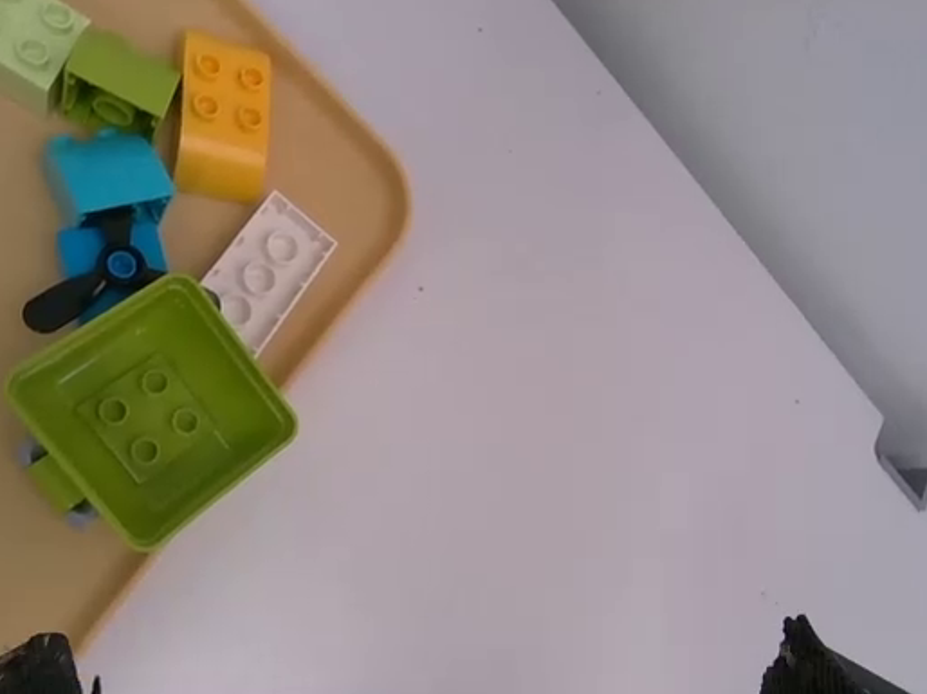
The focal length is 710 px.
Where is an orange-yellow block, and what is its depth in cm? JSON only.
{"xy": [226, 103], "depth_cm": 26.0}
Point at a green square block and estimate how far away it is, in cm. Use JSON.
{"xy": [121, 89], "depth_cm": 23.2}
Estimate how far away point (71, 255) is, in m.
0.229
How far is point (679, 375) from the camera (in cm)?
38.6
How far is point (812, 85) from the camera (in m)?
0.356
